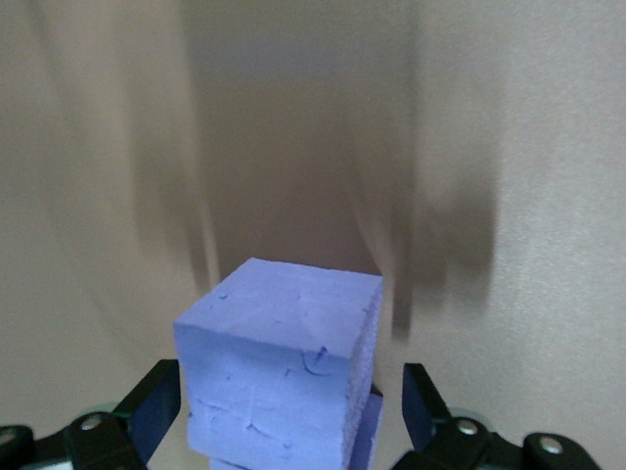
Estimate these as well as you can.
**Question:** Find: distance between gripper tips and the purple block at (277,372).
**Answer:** ~50mm.

